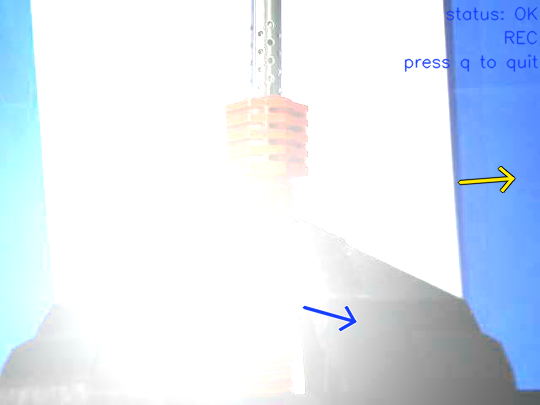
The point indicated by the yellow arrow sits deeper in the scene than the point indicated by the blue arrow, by 24.6cm.
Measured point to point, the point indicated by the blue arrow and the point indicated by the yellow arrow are 28.2cm apart.
